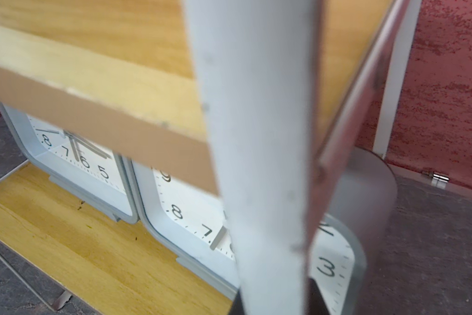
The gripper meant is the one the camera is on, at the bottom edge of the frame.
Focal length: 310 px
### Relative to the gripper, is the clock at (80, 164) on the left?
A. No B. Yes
B. Yes

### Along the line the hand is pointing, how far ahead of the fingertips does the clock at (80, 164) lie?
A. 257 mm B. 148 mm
B. 148 mm

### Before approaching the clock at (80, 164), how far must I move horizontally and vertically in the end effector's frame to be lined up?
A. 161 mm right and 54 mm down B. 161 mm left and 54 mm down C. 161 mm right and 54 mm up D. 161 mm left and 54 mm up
B. 161 mm left and 54 mm down

